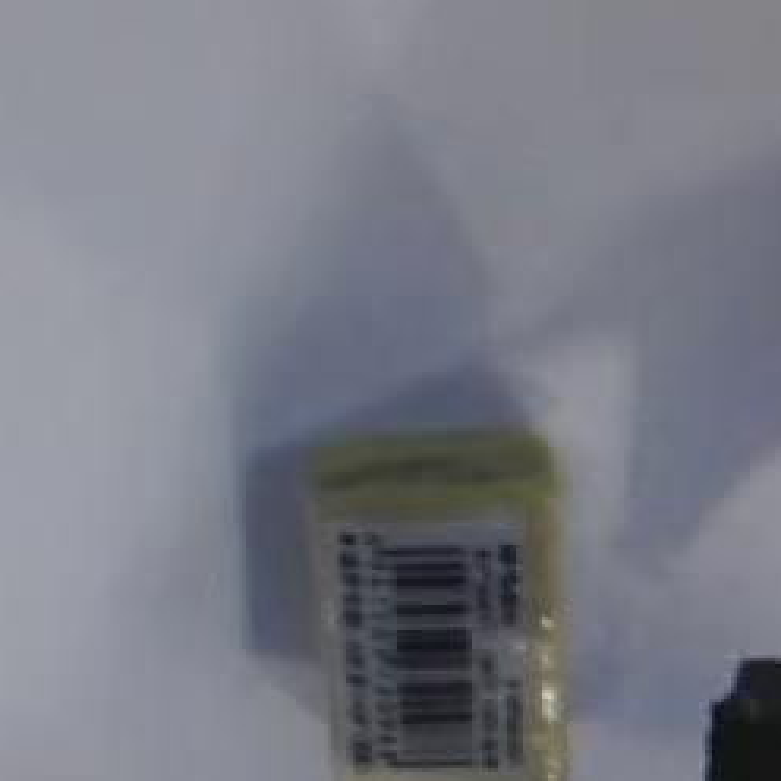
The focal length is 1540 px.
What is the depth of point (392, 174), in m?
0.136
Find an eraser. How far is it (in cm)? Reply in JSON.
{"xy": [436, 612], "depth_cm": 13.6}
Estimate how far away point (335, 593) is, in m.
0.136
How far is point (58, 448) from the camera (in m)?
0.145
